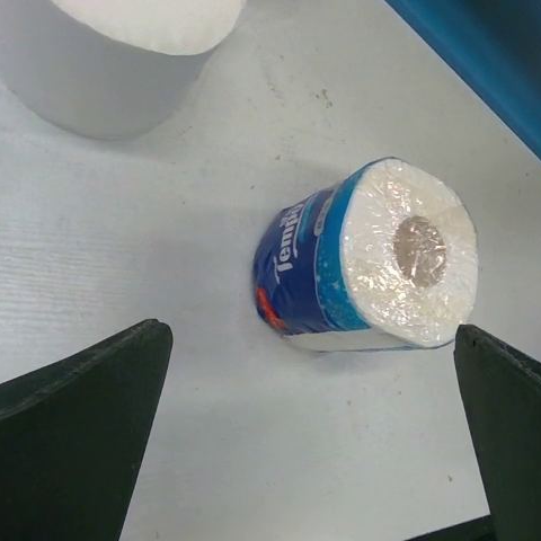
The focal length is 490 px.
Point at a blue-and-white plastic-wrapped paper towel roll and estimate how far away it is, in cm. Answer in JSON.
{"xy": [366, 254], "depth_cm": 25.4}
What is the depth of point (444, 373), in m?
0.425
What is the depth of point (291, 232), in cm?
30.1
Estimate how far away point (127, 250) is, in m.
0.294
